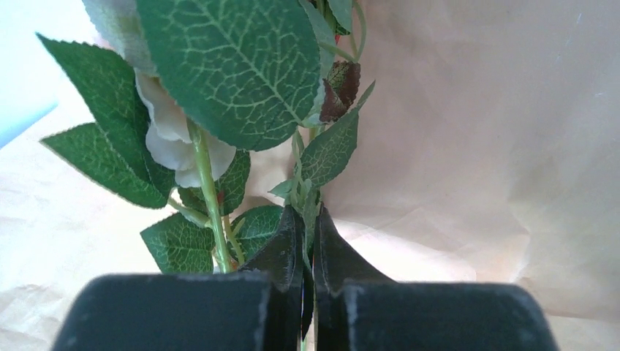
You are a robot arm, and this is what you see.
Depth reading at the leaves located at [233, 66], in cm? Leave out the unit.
7.4
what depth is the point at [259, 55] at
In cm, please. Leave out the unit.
7.5
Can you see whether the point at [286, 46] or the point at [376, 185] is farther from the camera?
point at [376, 185]
